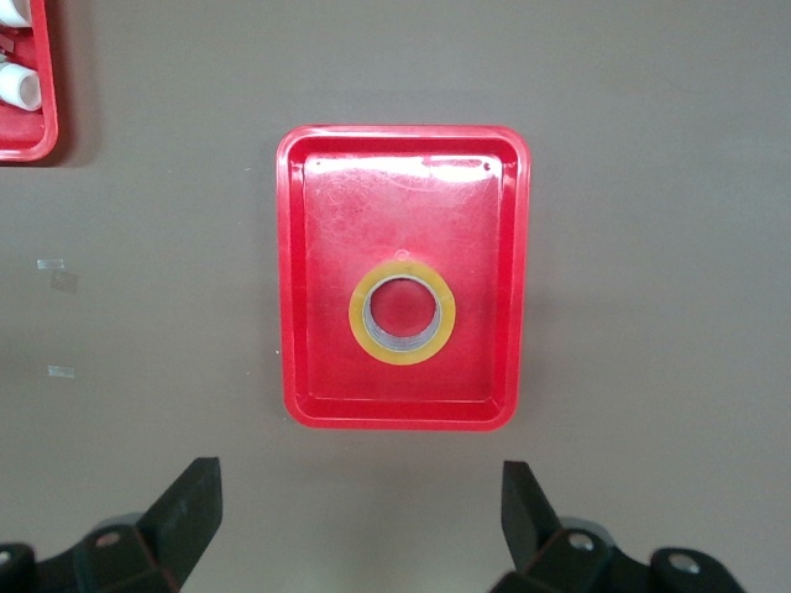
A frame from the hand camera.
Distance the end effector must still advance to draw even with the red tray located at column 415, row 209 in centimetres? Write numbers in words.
thirty-eight centimetres
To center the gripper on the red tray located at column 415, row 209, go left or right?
right
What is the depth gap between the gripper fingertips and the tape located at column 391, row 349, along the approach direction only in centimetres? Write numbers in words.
thirty-four centimetres
